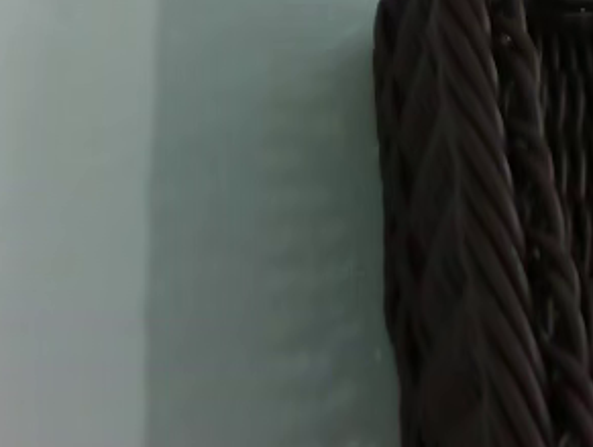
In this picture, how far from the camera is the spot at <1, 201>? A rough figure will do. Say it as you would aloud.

twenty-seven centimetres

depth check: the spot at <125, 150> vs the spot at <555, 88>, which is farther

the spot at <555, 88>

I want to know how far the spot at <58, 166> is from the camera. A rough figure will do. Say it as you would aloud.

twenty-eight centimetres

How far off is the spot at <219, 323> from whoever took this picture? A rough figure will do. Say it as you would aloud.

twenty-eight centimetres

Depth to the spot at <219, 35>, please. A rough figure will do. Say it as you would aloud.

thirty-two centimetres

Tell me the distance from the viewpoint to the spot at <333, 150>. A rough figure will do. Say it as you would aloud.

thirty-two centimetres

